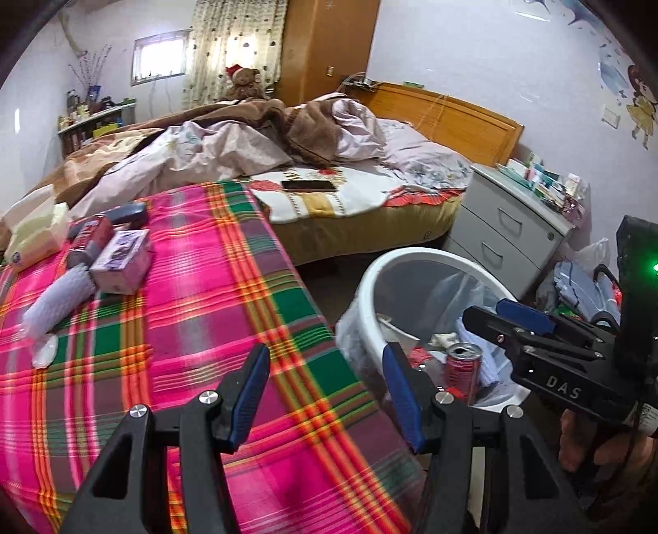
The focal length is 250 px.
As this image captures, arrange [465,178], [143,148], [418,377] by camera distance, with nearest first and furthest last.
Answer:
[418,377], [143,148], [465,178]

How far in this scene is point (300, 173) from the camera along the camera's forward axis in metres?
0.78

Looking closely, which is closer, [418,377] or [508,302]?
[418,377]

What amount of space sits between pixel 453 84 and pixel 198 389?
1663mm

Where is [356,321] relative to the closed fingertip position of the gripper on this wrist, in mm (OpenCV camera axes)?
(31, 2, 115)

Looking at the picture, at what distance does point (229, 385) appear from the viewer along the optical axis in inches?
3.33

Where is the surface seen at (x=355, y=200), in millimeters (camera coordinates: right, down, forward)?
(84, -237, 686)

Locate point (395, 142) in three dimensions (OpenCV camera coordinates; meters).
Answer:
(0.323, -0.650, 1.004)

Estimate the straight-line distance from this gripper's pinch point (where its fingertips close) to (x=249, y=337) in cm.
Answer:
9.9

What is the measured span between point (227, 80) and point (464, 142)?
2.14 metres

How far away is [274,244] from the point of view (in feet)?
0.98

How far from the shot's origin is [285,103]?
1.80m

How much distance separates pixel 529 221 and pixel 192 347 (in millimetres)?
859

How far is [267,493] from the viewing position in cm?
11.9

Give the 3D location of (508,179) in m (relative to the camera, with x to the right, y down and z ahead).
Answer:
(0.661, -0.378, 0.683)

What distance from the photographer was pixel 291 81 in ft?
5.26

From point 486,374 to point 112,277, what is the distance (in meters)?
0.44

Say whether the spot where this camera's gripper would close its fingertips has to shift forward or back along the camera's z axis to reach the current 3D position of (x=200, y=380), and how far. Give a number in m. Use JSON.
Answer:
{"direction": "forward", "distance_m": 0.038}

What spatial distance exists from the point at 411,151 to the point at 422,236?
396 millimetres

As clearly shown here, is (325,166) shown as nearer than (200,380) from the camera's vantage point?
No

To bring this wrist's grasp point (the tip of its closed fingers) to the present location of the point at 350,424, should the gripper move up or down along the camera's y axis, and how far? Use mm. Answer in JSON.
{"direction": "down", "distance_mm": 67}

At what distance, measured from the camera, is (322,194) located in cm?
67.8

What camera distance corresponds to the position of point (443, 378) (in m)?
0.27

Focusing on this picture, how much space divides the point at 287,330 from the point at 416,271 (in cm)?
20.4

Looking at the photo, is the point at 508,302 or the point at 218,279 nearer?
the point at 508,302

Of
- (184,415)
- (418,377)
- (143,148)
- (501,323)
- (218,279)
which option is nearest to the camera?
(184,415)

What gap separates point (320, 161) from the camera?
840 mm
